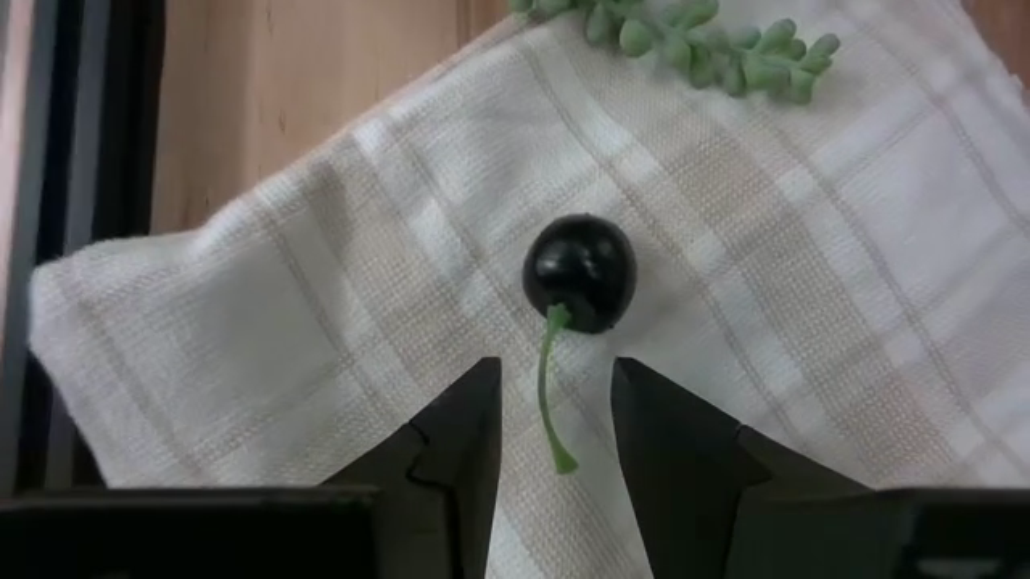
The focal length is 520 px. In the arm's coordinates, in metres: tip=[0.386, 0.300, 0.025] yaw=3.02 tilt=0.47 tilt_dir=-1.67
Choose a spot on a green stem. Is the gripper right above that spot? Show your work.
Green stem: pixel (559, 316)
Going straight down, the gripper lands at: (563, 382)
Error right in the picture ≈ -0.002 m
Error up in the picture ≈ 0.014 m
Picture right, in the arm's axes = (cos(yaw), sin(yaw)) = (cos(3.02), sin(3.02)) = (-0.993, 0.121)
Picture up, in the arm's axes = (-sin(yaw), cos(yaw)) = (-0.121, -0.993)
Move = error right × picture right + error up × picture up = -0.002 × (-0.993, 0.121) + 0.014 × (-0.121, -0.993) = (0.000, -0.014) m
New position = tip + move = (0.386, 0.300) + (0.000, -0.014) = (0.386, 0.286) m
Length of the move = √(0.000² + (-0.014)²) = 0.014 m
Lined up (within 0.02 m)? 0.014 < 0.02, so yes
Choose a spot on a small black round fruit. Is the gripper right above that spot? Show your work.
Small black round fruit: pixel (581, 259)
Going straight down, the gripper lands at: (563, 382)
Error right in the picture ≈ 0.003 m
Error up in the picture ≈ 0.026 m
Picture right, in the arm's axes = (cos(yaw), sin(yaw)) = (cos(3.02), sin(3.02)) = (-0.993, 0.121)
Picture up, in the arm's axes = (-sin(yaw), cos(yaw)) = (-0.121, -0.993)
Move = error right × picture right + error up × picture up = 0.003 × (-0.993, 0.121) + 0.026 × (-0.121, -0.993) = (-0.006, -0.025) m
New position = tip + move = (0.386, 0.300) + (-0.006, -0.025) = (0.380, 0.275) m
Length of the move = √((-0.006)² + (-0.025)²) = 0.026 m
Lined up (within 0.02 m)? 0.026 ≥ 0.02, so no
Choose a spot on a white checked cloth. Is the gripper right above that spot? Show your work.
White checked cloth: pixel (248, 340)
Going straight down, the gripper lands at: (563, 382)
Error right in the picture ≈ -0.069 m
Error up in the picture ≈ 0.010 m
Picture right, in the arm's axes = (cos(yaw), sin(yaw)) = (cos(3.02), sin(3.02)) = (-0.993, 0.121)
Picture up, in the arm's axes = (-sin(yaw), cos(yaw)) = (-0.121, -0.993)
Move = error right × picture right + error up × picture up = -0.069 × (-0.993, 0.121) + 0.010 × (-0.121, -0.993) = (0.067, -0.018) m
New position = tip + move = (0.386, 0.300) + (0.067, -0.018) = (0.453, 0.282) m
Length of the move = √(0.067² + (-0.018)²) = 0.069 m
Lined up (within 0.02 m)? 0.069 ≥ 0.02, so no
